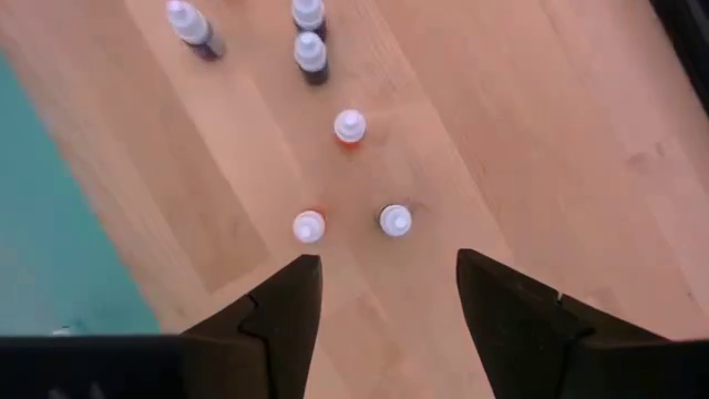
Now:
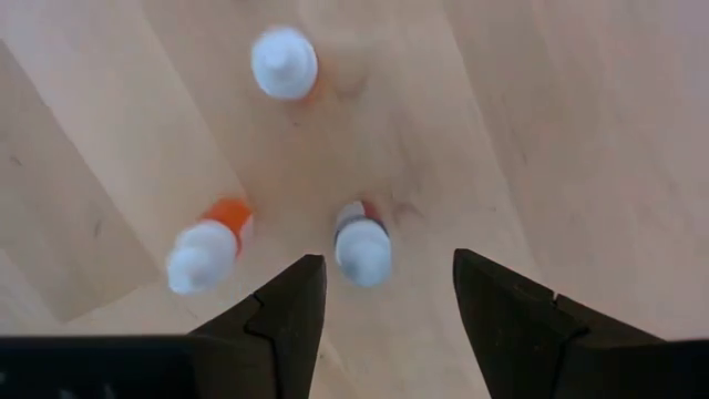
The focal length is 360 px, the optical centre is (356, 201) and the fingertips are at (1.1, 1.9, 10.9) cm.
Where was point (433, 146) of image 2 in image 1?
[431, 169]
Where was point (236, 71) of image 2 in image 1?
[316, 134]
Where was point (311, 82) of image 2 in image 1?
[364, 133]
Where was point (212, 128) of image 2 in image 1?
[302, 165]
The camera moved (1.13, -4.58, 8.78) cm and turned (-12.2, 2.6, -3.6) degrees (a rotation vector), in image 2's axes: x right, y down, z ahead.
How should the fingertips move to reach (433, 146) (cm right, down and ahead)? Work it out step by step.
In image 1: (431, 169)
Lens distortion: small
With the camera's turn undone = (431, 169) rotated by (12.2, -2.6, 3.6) degrees = (421, 94)
Shift in y = 94 - 146 = -52 px
Pixels from centre = 94 - 201 = -107 px
Depth = (focal length * move down - pixels from centre * move ahead) / shift = (360 * (-4.58) - (-107) * 8.78) / (-52) = (-1648.8 - (-939.46)) / (-52) = -709.34 / (-52) = 13.6 cm
Right of the camera = (x - centre x) * depth / focal length = (433 - 356) * 13.6 / 360 = 2.9 cm
Down from the camera = (y - centre y) * depth / focal length = (146 - 201) * 13.6 / 360 = -2.1 cm
From the fingertips = (right, down, depth) - fingertips = (2.9, -2.1, 13.6) - (1.1, 1.9, 10.9) = (1.8, -4.0, 2.7) cm
Between the fingers? no
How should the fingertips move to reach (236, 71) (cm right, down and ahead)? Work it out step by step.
In image 1: (316, 134)
Lens distortion: small
With the camera's turn undone = (316, 134) rotated by (12.2, -2.6, 3.6) degrees = (303, 46)
Shift in x = 303 - 236 = 67 px
Pixels from centre = 303 - 356 = -53 px
Depth = (focal length * move right - pixels from centre * move ahead) / shift = (360 * 1.13 - (-53) * 8.78) / 67 = (406.8 - (-465.34)) / 67 = 872.14 / 67 = 13.0 cm
Right of the camera = (x - centre x) * depth / focal length = (236 - 356) * 13.0 / 360 = -4.3 cm
Down from the camera = (y - centre y) * depth / focal length = (71 - 201) * 13.0 / 360 = -4.7 cm
From the fingertips = (right, down, depth) - fingertips = (-4.3, -4.7, 13.0) - (1.1, 1.9, 10.9) = (-5.4, -6.6, 2.1) cm
Between the fingers? no
